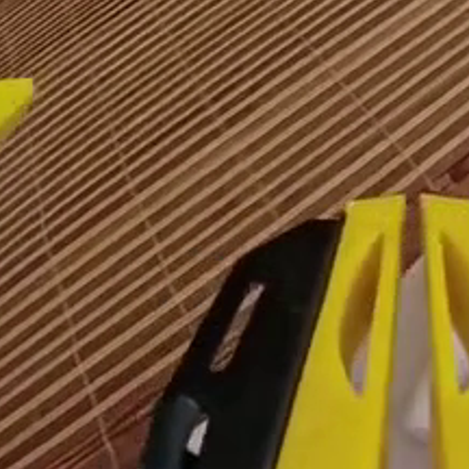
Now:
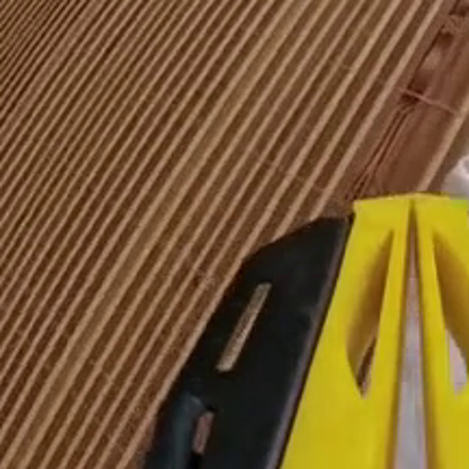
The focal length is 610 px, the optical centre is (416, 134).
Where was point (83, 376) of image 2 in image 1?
out of view
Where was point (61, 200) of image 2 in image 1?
out of view
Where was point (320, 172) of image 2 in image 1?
out of view
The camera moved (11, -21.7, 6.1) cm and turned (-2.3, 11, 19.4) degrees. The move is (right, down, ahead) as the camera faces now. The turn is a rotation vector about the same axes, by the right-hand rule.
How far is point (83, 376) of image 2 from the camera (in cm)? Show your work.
In image 1: out of view, so can't triangulate
Depth by eye ≈ 28.5 cm
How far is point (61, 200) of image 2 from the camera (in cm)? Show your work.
In image 1: out of view, so can't triangulate
Depth by eye ≈ 33.9 cm
